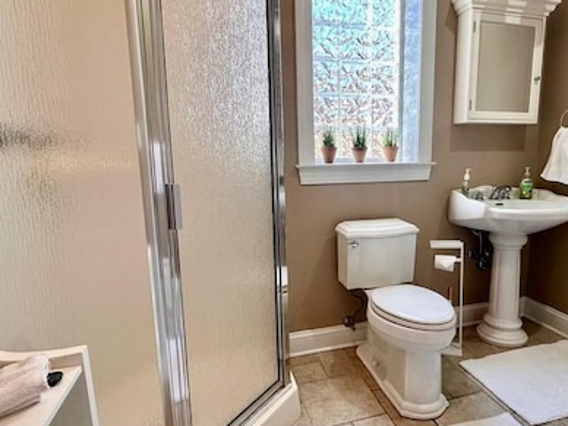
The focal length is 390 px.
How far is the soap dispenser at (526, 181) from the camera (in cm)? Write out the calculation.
Edges: (527, 167), (526, 199)
Actual span: about 19.0 cm
Span in pixels = sqrt((527 - 526)^2 + (199 - 167)^2) = 32 px
Distance from the camera = focal length * actual span / span in pixels = 390 * 19.0 / 32 = 231.6 cm
